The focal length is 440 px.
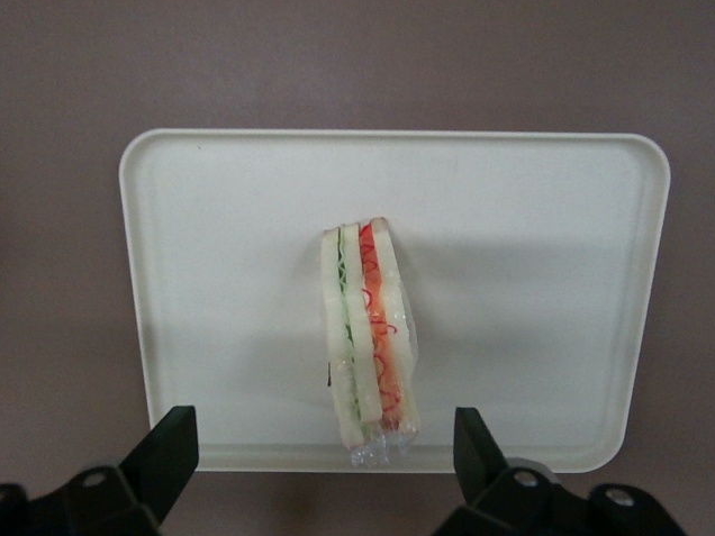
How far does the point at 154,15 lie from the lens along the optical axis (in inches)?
11.27

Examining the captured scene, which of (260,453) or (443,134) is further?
(260,453)

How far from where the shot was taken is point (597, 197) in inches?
12.12

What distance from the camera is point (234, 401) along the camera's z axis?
1.144 ft

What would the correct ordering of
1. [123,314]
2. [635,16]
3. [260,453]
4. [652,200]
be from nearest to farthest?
1. [635,16]
2. [652,200]
3. [123,314]
4. [260,453]

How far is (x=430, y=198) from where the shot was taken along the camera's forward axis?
0.310m

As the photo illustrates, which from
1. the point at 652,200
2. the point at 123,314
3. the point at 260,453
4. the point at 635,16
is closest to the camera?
the point at 635,16

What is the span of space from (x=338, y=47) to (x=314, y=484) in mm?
340

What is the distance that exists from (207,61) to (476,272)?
0.237m

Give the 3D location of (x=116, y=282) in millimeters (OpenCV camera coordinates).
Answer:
(-182, 11, 329)

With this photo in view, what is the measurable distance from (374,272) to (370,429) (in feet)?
0.326

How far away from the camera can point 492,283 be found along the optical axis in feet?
1.061

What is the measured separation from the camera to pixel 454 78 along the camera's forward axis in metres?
0.292

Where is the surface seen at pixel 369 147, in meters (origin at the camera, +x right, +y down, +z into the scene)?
(0.008, -0.083, 0.303)

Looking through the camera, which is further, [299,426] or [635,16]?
[299,426]

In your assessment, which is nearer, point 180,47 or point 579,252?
point 180,47

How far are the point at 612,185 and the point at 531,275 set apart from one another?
0.274 feet

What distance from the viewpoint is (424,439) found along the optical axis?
1.165ft

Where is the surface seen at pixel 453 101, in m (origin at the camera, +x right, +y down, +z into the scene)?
(0.065, -0.113, 0.296)

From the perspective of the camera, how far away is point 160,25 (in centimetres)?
28.8

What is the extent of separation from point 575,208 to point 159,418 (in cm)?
35.8

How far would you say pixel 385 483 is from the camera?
1.200 ft

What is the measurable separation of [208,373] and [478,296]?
0.218m
